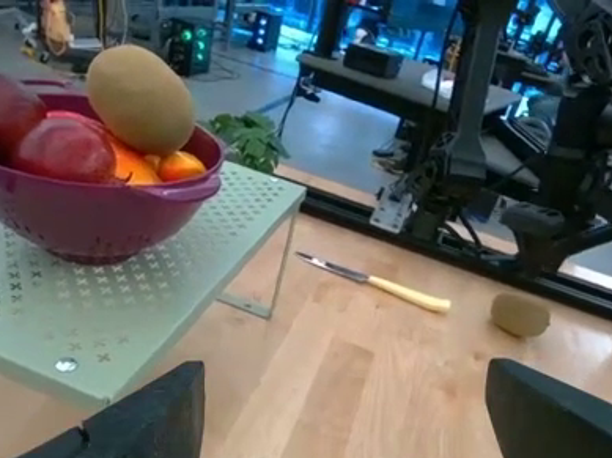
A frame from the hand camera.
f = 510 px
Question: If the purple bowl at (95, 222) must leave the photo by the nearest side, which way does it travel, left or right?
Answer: Left.

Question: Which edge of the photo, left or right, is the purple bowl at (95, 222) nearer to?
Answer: Left.

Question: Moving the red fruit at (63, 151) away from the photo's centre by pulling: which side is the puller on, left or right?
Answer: Left.

